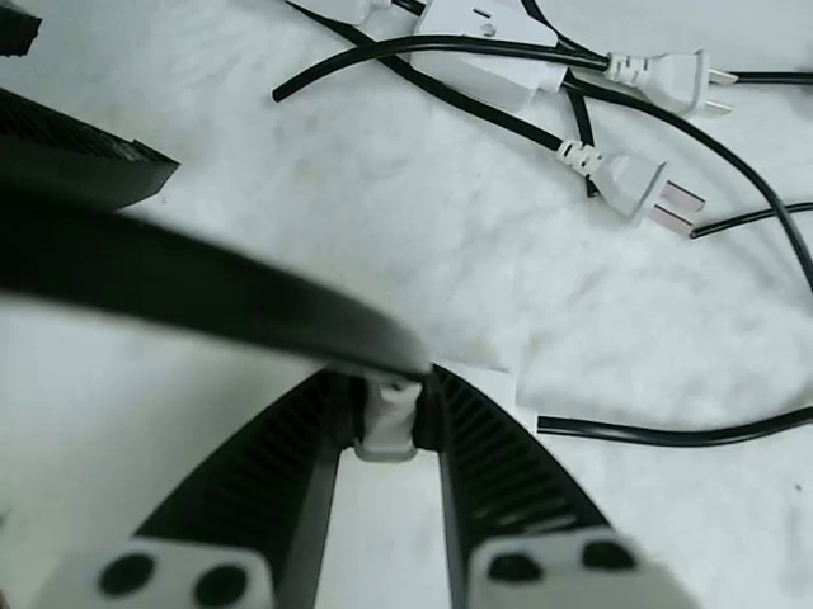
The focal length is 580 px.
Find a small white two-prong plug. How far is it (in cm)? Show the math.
Location: (637, 187)
Edges: (622, 214), (636, 157)
Apparent size = √((636 − 622)² + (214 − 157)²) = 59 px
Actual size ≈ 2.2 cm
Depth = focal length × actual size ÷ apparent size = 580 × 2.2 ÷ 59 = 21.6 cm
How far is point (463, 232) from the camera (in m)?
0.211
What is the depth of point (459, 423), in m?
0.113
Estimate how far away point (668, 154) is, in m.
0.223
